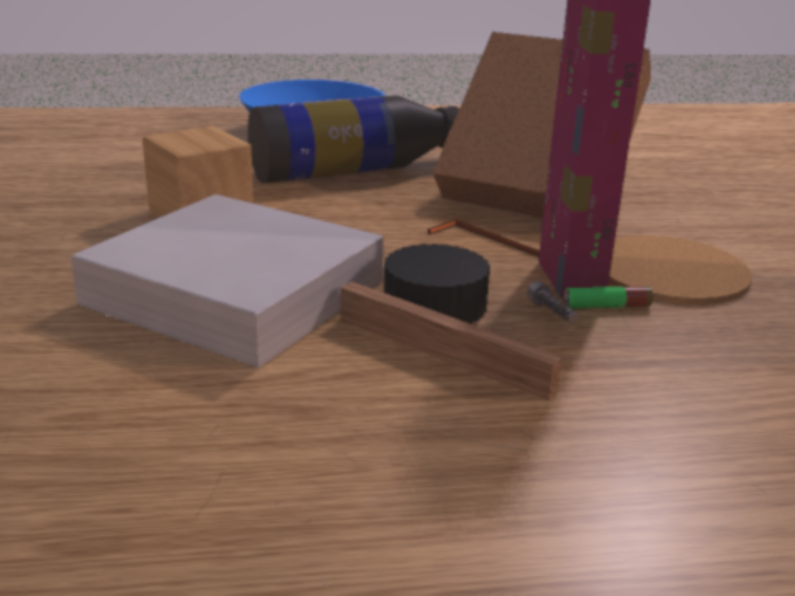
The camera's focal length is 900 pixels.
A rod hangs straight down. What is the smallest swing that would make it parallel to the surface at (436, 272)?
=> ~90°.
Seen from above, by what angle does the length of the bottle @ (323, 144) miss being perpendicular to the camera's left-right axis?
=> ~65°.
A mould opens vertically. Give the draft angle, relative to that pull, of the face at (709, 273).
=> ~90°.
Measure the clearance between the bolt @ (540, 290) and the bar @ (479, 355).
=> ~55 mm.
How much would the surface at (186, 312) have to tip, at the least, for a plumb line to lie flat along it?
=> ~0°.
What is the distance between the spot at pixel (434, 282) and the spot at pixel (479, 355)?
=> ~51 mm.
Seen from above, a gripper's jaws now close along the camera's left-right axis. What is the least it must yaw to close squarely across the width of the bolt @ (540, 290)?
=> ~27°.
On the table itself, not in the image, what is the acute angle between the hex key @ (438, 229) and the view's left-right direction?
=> ~45°.
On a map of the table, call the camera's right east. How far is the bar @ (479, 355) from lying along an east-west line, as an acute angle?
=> ~37°.
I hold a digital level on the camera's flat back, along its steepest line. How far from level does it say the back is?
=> ~64°.
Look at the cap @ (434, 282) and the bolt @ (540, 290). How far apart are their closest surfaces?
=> ~21 mm.
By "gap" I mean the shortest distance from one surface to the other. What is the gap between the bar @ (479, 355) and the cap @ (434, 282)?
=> ~9 mm.
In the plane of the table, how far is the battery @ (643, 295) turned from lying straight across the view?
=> ~7°.
